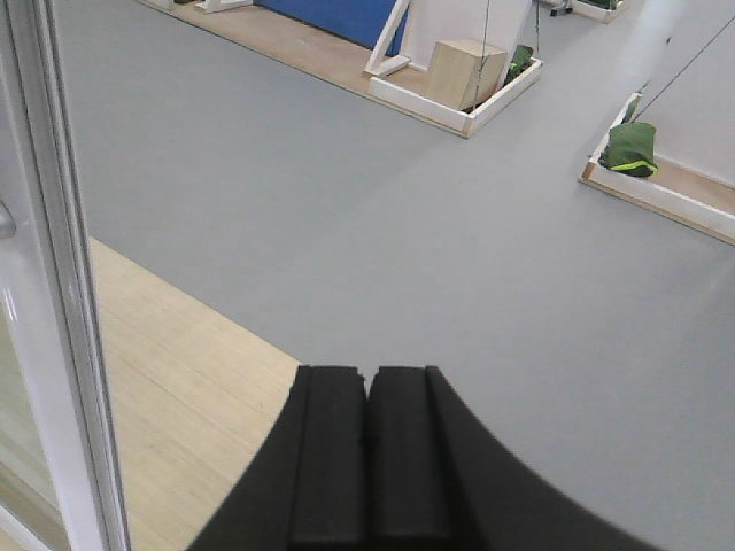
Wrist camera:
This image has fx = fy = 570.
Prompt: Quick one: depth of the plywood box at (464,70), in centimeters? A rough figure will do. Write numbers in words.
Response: Two hundred forty-four centimetres

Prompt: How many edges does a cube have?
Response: A cube has 12 edges.

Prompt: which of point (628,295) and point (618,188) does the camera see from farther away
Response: Point (618,188)

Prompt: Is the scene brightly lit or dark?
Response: Brightly lit

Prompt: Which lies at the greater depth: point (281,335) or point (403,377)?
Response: Point (281,335)

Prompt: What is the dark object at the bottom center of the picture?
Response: The gripper's fingers

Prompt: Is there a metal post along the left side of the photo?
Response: Yes, there is.

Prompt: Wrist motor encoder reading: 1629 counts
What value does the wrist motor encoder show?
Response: 1629 counts

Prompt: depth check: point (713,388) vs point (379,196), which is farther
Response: Point (379,196)

